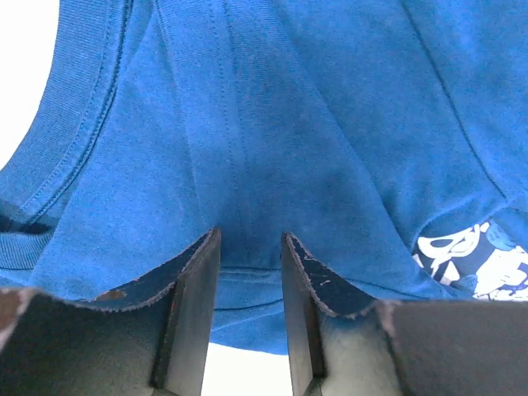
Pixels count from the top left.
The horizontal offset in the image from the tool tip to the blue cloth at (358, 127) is five centimetres to the right.
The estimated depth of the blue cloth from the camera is fifteen centimetres.
